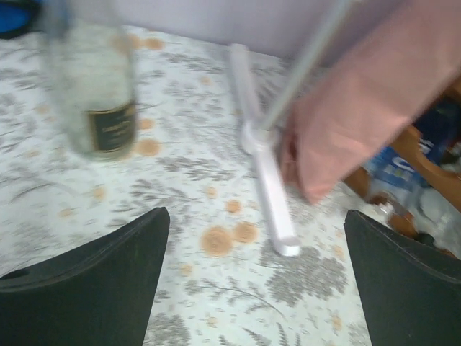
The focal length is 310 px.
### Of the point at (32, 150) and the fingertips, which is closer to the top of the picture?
the point at (32, 150)

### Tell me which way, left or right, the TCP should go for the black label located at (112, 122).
left

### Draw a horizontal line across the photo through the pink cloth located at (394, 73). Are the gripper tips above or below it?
below

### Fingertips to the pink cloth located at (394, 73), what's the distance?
approx. 20.1 cm

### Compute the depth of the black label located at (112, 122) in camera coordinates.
approx. 32.8 cm

